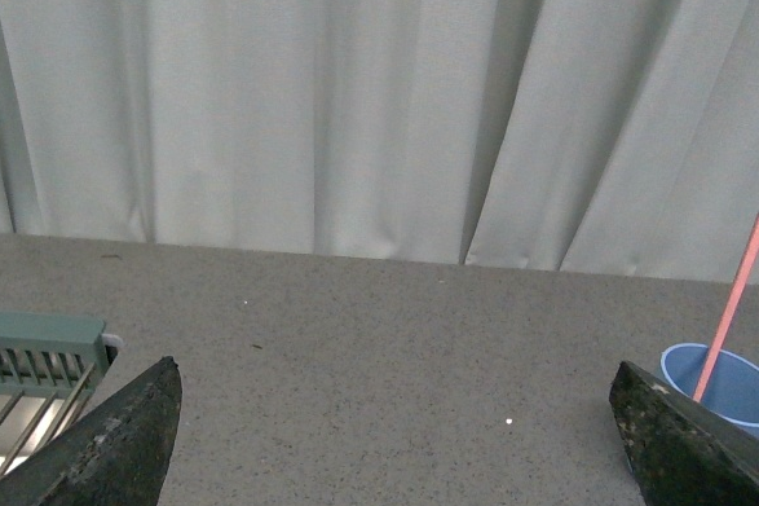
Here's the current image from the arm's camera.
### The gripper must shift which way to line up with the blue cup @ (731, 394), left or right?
Right, I think.

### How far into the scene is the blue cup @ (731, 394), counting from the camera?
39.4 cm.

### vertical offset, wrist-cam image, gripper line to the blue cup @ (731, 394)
Shift 20.4 cm down to line up.

